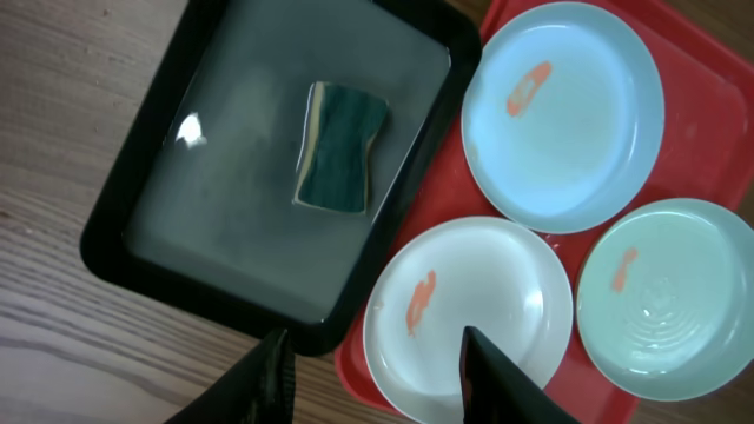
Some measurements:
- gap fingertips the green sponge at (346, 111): 0.20 m
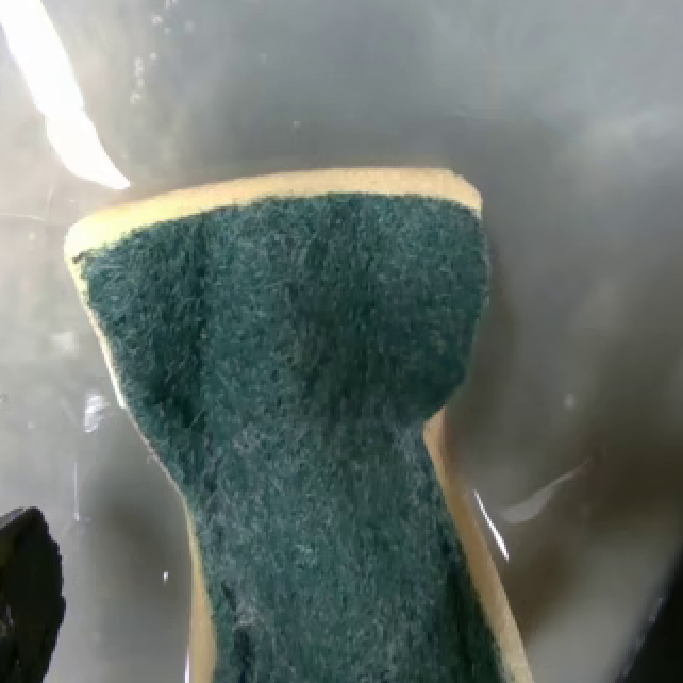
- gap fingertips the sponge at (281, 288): 0.04 m
